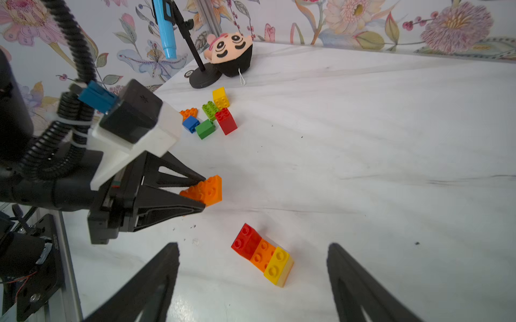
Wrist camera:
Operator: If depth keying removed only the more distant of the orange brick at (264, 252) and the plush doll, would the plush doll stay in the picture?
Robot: no
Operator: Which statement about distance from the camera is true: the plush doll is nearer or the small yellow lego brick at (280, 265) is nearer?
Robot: the small yellow lego brick is nearer
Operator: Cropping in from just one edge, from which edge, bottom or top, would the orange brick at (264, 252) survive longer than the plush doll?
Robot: top
